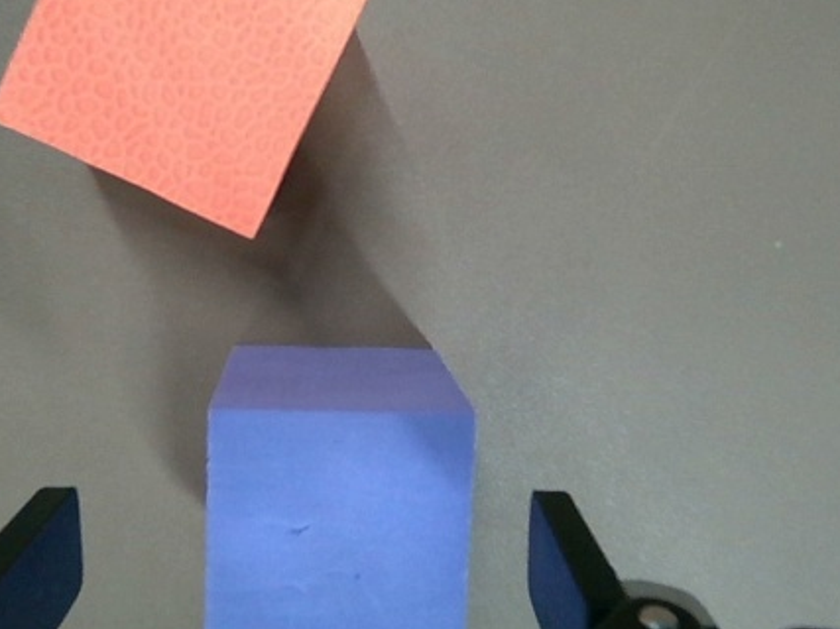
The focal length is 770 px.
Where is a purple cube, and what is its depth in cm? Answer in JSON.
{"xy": [337, 502], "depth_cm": 17.1}
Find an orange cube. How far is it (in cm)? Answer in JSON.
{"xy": [181, 40], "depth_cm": 15.4}
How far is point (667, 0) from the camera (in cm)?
22.1
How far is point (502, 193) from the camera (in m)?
0.224
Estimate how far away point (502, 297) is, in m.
0.228
